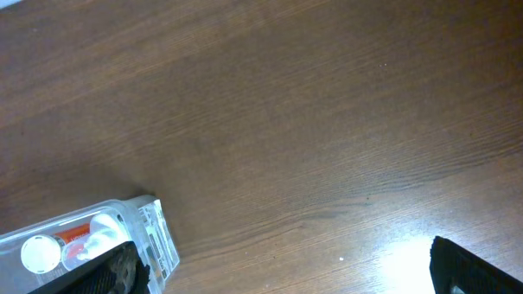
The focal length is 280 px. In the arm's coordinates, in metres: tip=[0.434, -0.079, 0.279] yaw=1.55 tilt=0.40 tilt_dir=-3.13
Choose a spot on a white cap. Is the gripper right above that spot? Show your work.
White cap: at (41, 250)
Going straight down, the gripper lands at: (278, 174)
Offset right in the picture ~ -0.212 m
Offset up in the picture ~ -0.057 m
Picture right, in the arm's axes = (cos(yaw), sin(yaw)) = (cos(1.55), sin(1.55)) = (0.021, 1.000)
Picture up, in the arm's axes = (-sin(yaw), cos(yaw)) = (-1.000, 0.021)
Move = offset right * picture right + offset up * picture up = -0.212 * (0.021, 1.000) + (-0.057) * (-1.000, 0.021) = (0.053, -0.213) m
New position = tip + move = (0.434, -0.079) + (0.053, -0.213) = (0.487, -0.292) m
Length of the move = sqrt(0.053**2 + (-0.213)**2) = 0.219 m
Lined up (within 0.02 m)? 0.219 >= 0.02, so no
